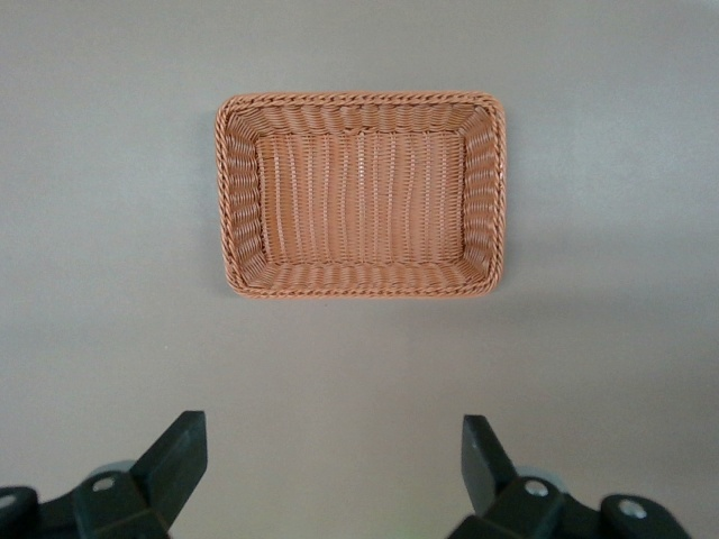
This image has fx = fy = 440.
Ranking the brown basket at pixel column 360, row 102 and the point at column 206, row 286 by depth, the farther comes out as the point at column 206, row 286.
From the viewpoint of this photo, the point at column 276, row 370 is 631 millimeters away.
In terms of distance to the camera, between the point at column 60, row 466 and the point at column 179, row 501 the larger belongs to the point at column 60, row 466.
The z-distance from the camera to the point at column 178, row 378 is 634 millimeters.
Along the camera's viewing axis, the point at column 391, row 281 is 569 millimeters out.
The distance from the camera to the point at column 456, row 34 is 558 millimeters.
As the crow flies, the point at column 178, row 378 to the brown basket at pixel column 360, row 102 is 461 millimeters.
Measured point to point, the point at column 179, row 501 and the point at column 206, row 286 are 513 millimeters apart.
